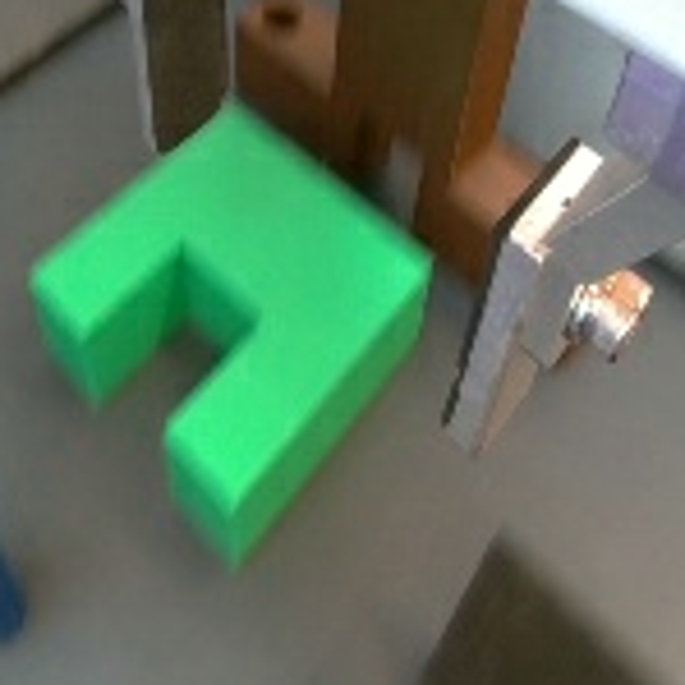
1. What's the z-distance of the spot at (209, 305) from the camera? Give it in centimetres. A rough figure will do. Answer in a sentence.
The camera is 26 centimeters from the spot at (209, 305).
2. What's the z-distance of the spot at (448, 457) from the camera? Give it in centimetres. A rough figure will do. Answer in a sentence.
The camera is 26 centimeters from the spot at (448, 457).
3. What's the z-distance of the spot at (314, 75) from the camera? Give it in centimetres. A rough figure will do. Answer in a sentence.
The camera is 31 centimeters from the spot at (314, 75).
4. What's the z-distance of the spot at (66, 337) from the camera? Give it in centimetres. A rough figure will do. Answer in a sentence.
The camera is 24 centimeters from the spot at (66, 337).
